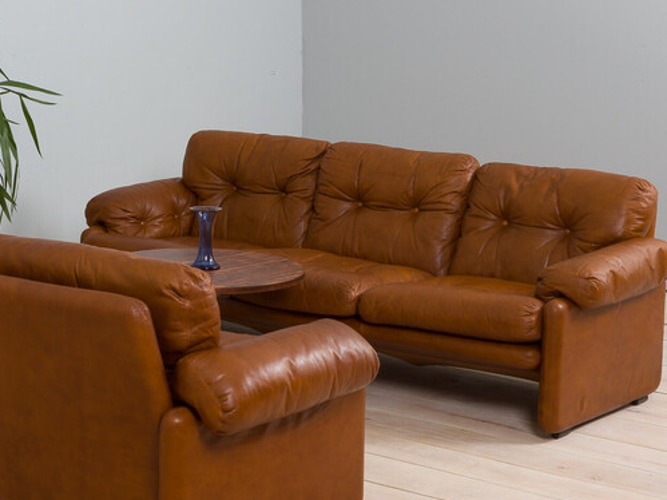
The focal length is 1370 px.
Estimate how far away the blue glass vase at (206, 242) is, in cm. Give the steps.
Endpoints: (206, 205), (206, 271)
Actual size ≈ 23.7 cm
Apparent size = 271 − 205 = 66 px
Distance = focal length × actual size / apparent size = 1370 × 23.7 / 66 = 492.0 cm
